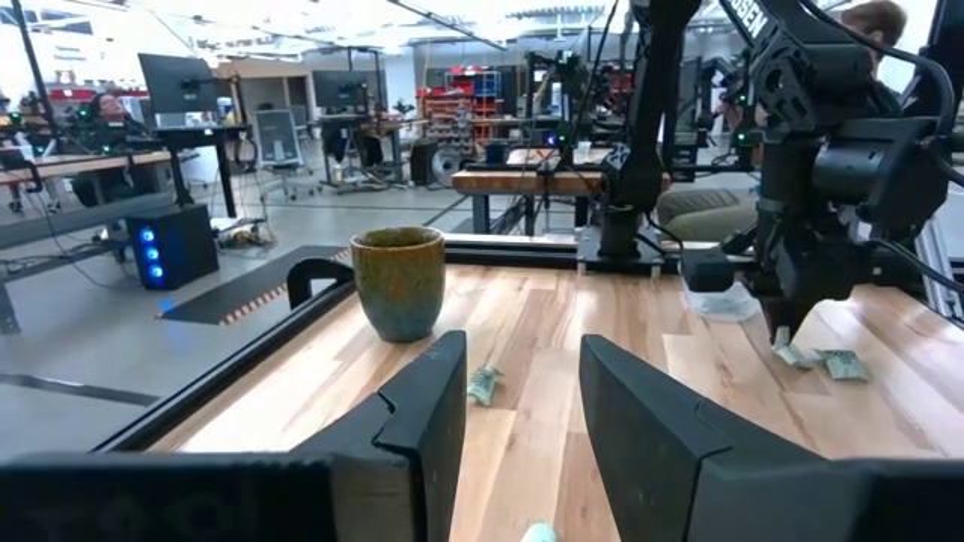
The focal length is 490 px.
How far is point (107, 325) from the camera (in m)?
2.800
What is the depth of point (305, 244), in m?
3.811
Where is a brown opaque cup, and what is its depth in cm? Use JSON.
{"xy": [396, 253], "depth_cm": 49.7}
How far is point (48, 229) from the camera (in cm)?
301.1
